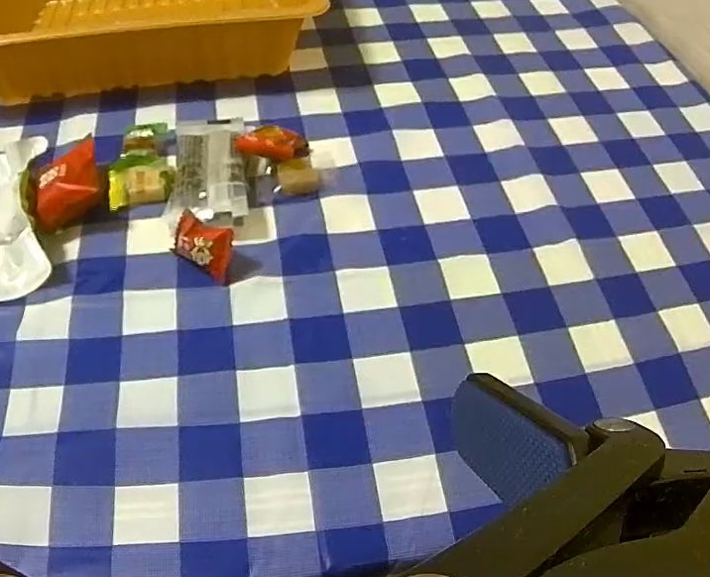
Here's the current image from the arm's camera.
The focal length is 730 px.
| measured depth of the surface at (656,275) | 39.2 cm |
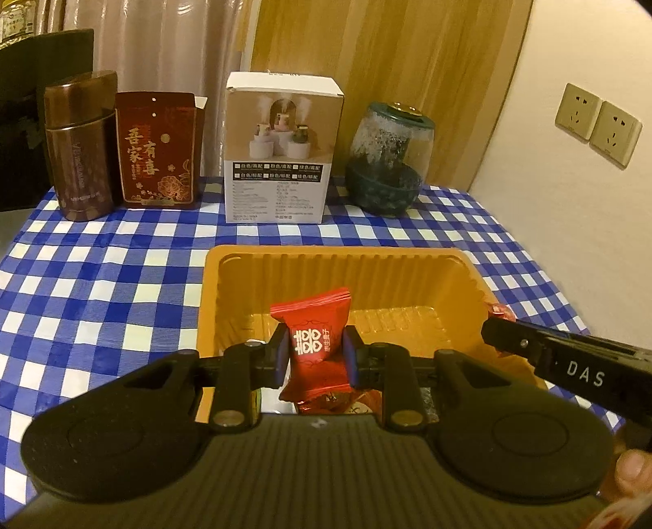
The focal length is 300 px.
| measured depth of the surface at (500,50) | 41.3 cm |
